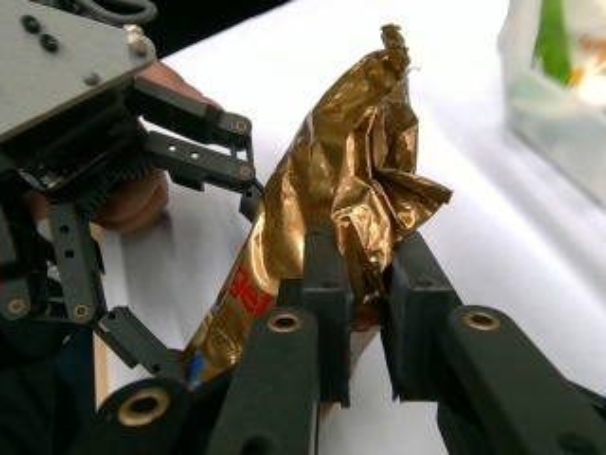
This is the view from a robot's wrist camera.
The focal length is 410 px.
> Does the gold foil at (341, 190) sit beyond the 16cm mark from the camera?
No.
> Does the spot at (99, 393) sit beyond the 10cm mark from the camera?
Yes.
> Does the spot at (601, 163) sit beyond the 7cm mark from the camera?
Yes.
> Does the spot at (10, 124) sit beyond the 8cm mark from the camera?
Yes.
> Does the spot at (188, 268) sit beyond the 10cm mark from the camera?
Yes.
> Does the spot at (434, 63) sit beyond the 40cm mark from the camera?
No.
